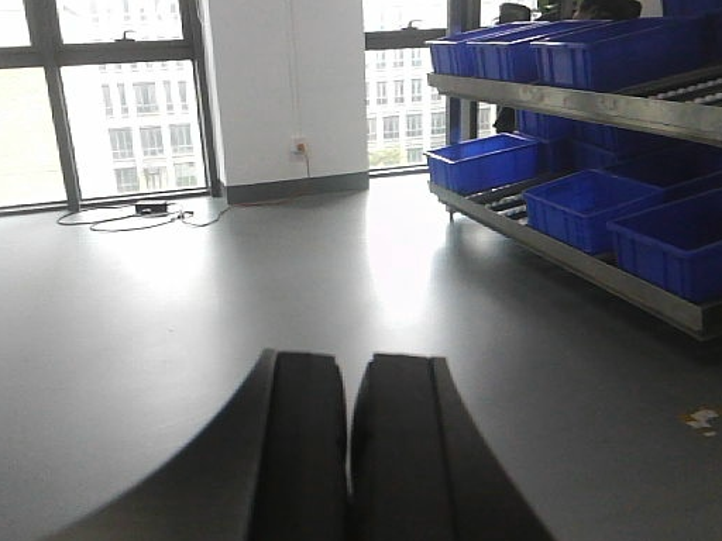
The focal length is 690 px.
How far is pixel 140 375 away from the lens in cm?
205.4

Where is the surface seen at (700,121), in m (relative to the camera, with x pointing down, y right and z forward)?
(-0.364, 0.824, 1.740)

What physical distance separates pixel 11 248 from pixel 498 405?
258.5 centimetres

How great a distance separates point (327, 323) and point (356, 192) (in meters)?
1.853

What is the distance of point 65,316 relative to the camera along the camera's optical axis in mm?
2500

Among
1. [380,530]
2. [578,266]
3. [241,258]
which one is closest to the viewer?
[380,530]

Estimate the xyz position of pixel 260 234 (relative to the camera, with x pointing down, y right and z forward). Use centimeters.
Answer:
(-17.5, -49.0, 337.8)

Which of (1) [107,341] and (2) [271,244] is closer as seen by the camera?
(1) [107,341]

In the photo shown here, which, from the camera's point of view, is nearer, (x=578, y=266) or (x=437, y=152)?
(x=578, y=266)

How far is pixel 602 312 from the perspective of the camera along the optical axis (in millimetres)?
2336

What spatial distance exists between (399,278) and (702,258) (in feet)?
3.722

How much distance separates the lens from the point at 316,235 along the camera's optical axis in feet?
10.848

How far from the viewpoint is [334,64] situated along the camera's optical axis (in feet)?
12.874

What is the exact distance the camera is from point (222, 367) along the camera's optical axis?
2.083 m

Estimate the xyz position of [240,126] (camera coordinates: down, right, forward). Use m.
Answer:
(-0.815, -0.678, 3.888)

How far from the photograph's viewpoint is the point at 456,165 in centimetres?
302.1

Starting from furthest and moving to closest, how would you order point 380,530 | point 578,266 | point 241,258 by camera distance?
point 241,258 > point 578,266 > point 380,530

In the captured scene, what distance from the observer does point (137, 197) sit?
4164mm

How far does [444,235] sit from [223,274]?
1.023 m

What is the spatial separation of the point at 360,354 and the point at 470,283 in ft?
2.234

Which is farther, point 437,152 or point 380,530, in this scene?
point 437,152

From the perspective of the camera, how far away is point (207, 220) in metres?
3.657

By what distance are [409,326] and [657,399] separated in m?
0.769
